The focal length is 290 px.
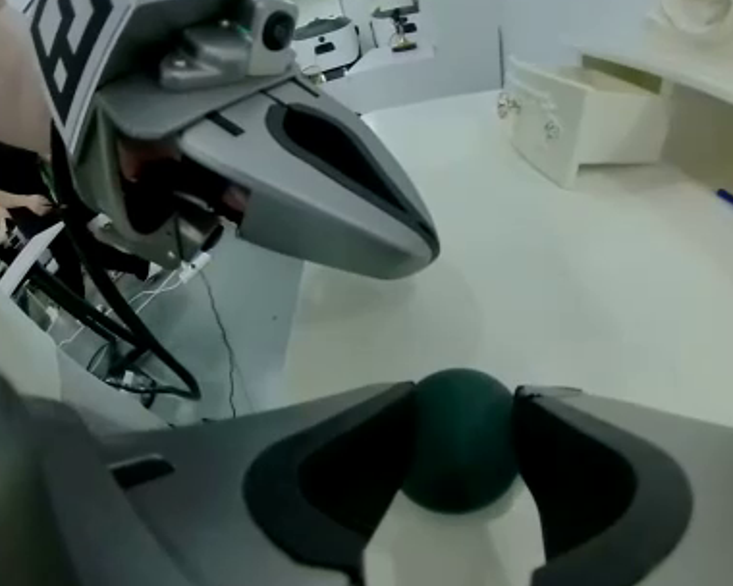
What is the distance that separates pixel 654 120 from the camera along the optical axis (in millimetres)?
122

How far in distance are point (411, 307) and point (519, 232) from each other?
0.268 feet

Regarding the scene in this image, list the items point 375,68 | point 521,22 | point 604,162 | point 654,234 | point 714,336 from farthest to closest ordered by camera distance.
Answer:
point 375,68, point 521,22, point 604,162, point 654,234, point 714,336

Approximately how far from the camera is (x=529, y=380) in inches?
4.18

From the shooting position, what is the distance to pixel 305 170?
0.102 metres

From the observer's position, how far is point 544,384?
0.335 feet

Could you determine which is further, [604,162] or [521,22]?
[521,22]

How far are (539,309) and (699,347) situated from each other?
80mm

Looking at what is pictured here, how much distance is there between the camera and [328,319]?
167 mm

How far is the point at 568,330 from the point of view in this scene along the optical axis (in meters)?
0.111

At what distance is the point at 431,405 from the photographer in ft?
0.361

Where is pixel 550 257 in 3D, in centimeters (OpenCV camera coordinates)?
(10.0, -1.7, 13.7)

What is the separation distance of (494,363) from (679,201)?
0.185 metres

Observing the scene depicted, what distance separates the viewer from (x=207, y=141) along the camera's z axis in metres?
0.086

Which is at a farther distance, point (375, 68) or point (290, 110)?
point (375, 68)

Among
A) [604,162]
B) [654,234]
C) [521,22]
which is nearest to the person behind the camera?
[654,234]

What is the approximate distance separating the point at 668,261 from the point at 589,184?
88 mm

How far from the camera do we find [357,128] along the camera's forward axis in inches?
5.28

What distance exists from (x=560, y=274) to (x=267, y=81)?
0.171m

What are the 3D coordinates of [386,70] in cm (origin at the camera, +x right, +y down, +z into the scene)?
(2.5, -82.5, 91.7)

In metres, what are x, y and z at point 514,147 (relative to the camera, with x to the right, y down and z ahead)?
(0.130, -0.134, 0.220)

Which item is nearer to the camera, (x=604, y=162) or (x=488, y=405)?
(x=488, y=405)

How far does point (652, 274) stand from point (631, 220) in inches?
1.91
